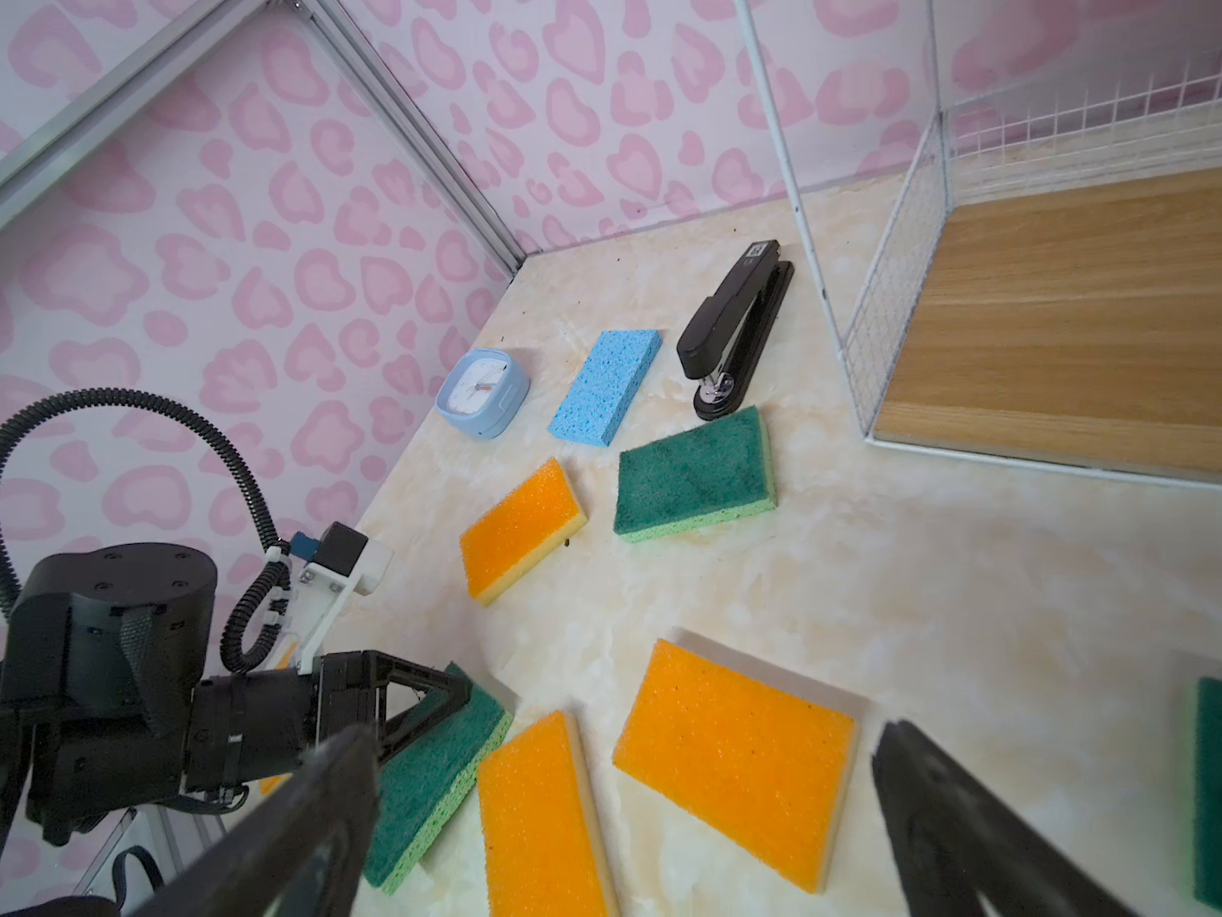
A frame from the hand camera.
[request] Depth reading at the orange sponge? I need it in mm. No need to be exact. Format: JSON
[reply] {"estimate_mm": 256}
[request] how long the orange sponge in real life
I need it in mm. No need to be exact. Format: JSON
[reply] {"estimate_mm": 115}
